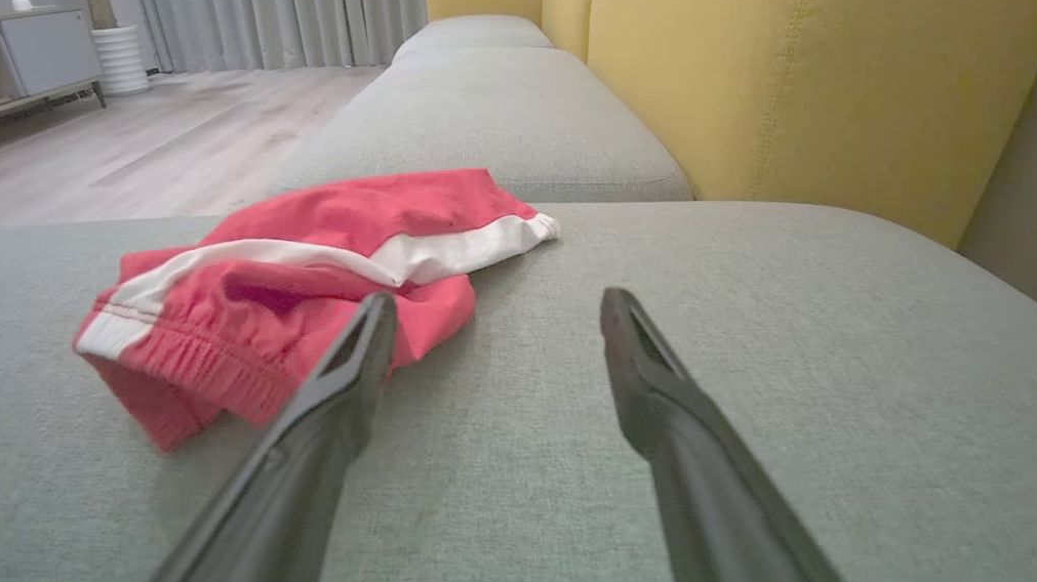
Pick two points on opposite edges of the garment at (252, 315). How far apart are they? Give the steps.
Actual size: about 26.9 cm
Opposite edges: (100, 375), (529, 207)
Apparent size = sqrt((529 - 100)^2 + (375 - 207)^2) = 461 px
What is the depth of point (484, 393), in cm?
23.9
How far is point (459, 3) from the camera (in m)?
2.598
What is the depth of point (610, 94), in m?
0.943
